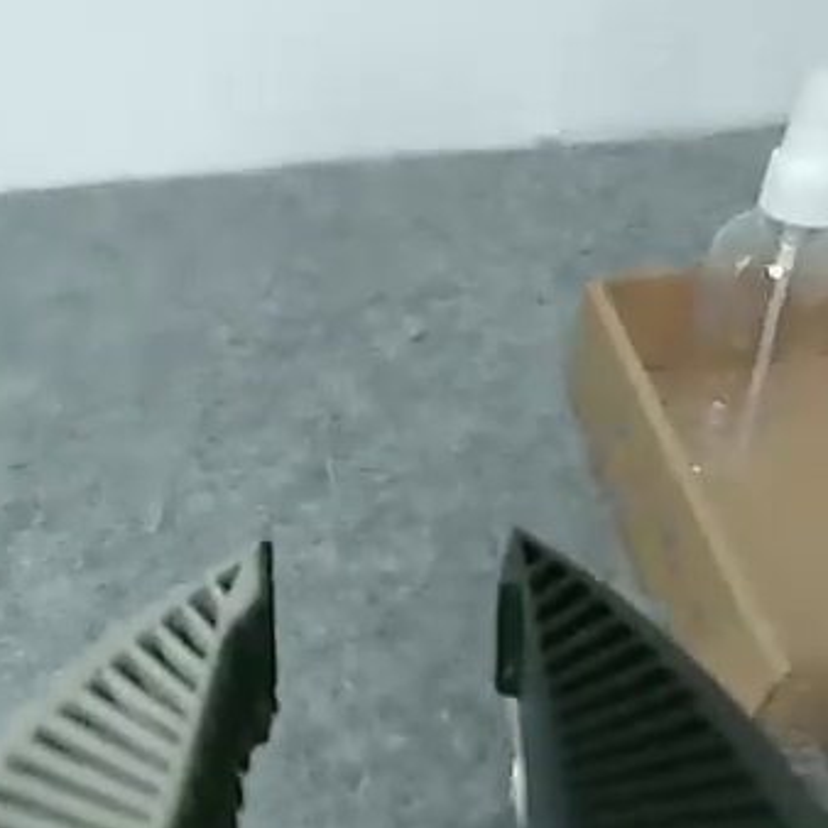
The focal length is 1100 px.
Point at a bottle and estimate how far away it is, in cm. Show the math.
Location: (772, 263)
Opposite edges: (713, 239), (827, 302)
Apparent span = √((827 − 713)² + (302 − 239)²) = 130 px
Actual span ≈ 3.9 cm
Depth = focal length × actual span ÷ apparent span = 1100 × 3.9 ÷ 130 = 33.0 cm
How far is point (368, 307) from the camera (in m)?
0.444
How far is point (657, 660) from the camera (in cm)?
10.4
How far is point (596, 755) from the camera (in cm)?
9.3
